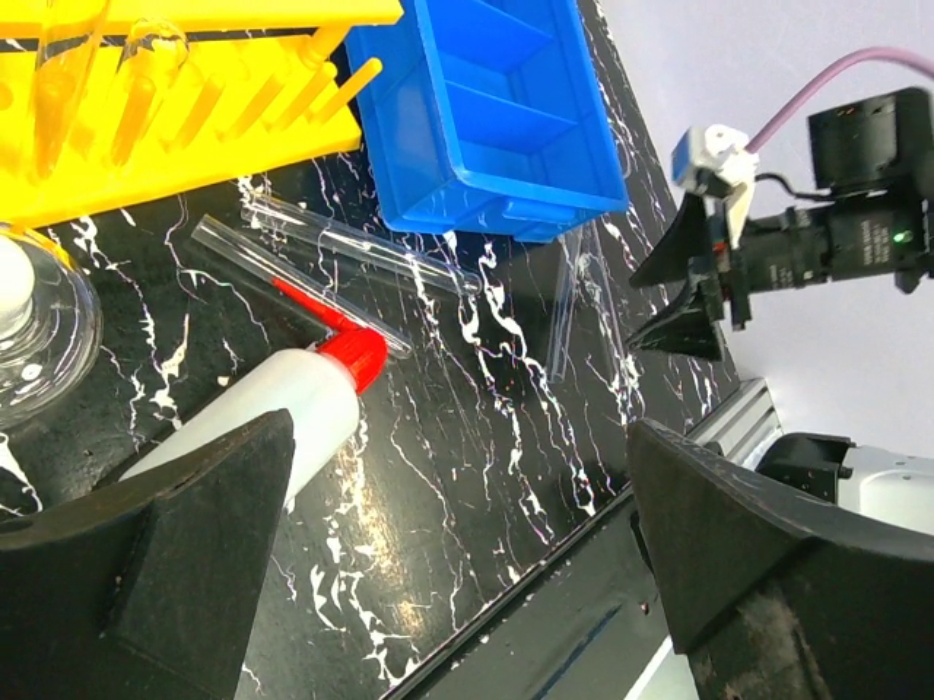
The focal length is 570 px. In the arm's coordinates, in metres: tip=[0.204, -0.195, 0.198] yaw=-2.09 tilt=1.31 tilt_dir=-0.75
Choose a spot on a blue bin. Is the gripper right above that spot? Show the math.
Blue bin: at (485, 115)
Where the gripper would land: (213, 492)
Gap right in the image ≈ 0.140 m
Gap up in the image ≈ 0.294 m
Image right, in the arm's axes = (cos(yaw), sin(yaw)) = (cos(-2.09), sin(-2.09)) = (-0.496, -0.868)
Image up, in the arm's axes = (-sin(yaw), cos(yaw)) = (0.868, -0.496)
Move = gap right × image right + gap up × image up = 0.140 × (-0.496, -0.868) + 0.294 × (0.868, -0.496) = (0.186, -0.267) m
Target = tip + move = (0.204, -0.195) + (0.186, -0.267) = (0.390, -0.462) m
Length of the move = √(0.186² + (-0.267)²) = 0.325 m
Lined up (within 0.02 m)? 0.325 ≥ 0.02, so no
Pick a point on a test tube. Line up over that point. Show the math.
Test tube: at (212, 234)
Where the gripper would land: (213, 492)
Gap right in the image ≈ -0.026 m
Gap up in the image ≈ 0.135 m
Image right, in the arm's axes = (cos(yaw), sin(yaw)) = (cos(-2.09), sin(-2.09)) = (-0.496, -0.868)
Image up, in the arm's axes = (-sin(yaw), cos(yaw)) = (0.868, -0.496)
Move = gap right × image right + gap up × image up = -0.026 × (-0.496, -0.868) + 0.135 × (0.868, -0.496) = (0.130, -0.044) m
Target = tip + move = (0.204, -0.195) + (0.130, -0.044) = (0.334, -0.239) m
Length of the move = √(0.130² + (-0.044)²) = 0.137 m
Lined up before the move (within 0.02 m)? 0.137 ≥ 0.02, so no
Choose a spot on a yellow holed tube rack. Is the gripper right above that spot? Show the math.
Yellow holed tube rack: at (251, 105)
Where the gripper would land: (213, 492)
Gap right in the image ≈ -0.029 m (measured parallel to the ground, though from here the point appears right of the landing spot)
Gap up in the image ≈ 0.195 m
Image right, in the arm's axes = (cos(yaw), sin(yaw)) = (cos(-2.09), sin(-2.09)) = (-0.496, -0.868)
Image up, in the arm's axes = (-sin(yaw), cos(yaw)) = (0.868, -0.496)
Move = gap right × image right + gap up × image up = -0.029 × (-0.496, -0.868) + 0.195 × (0.868, -0.496) = (0.184, -0.072) m
Target = tip + move = (0.204, -0.195) + (0.184, -0.072) = (0.388, -0.267) m
Length of the move = √(0.184² + (-0.072)²) = 0.198 m
Lined up (within 0.02 m)? 0.198 ≥ 0.02, so no
